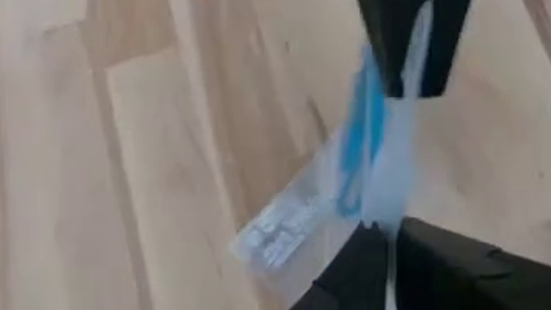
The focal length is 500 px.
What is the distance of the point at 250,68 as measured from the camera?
0.872 ft

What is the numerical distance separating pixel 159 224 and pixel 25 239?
0.07 metres

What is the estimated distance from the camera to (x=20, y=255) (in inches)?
10.69

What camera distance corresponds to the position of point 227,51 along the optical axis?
0.27m

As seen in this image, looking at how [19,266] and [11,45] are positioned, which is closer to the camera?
[19,266]

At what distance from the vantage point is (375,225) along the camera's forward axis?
0.10 metres

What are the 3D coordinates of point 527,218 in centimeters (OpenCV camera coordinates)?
(11.6, 2.9, 21.8)

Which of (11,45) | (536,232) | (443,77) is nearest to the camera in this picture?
(443,77)

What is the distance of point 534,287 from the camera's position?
58 mm

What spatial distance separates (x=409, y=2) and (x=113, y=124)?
219 millimetres

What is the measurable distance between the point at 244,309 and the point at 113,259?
0.07 meters

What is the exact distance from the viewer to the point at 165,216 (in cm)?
25.8

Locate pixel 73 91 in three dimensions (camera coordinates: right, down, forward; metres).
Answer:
(-0.108, -0.034, 0.286)

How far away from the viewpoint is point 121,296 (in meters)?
0.26

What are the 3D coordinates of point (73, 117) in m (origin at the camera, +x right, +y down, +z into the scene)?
(-0.107, -0.020, 0.282)

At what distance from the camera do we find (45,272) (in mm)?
266

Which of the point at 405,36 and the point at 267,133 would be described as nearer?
the point at 405,36

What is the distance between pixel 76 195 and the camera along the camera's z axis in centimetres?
27.2

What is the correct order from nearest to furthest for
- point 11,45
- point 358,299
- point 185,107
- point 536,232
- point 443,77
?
1. point 358,299
2. point 443,77
3. point 536,232
4. point 185,107
5. point 11,45

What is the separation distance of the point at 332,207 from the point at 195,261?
0.236 ft

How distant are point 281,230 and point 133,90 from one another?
0.11m

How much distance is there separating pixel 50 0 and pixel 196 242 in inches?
6.59

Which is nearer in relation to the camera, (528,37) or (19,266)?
(528,37)
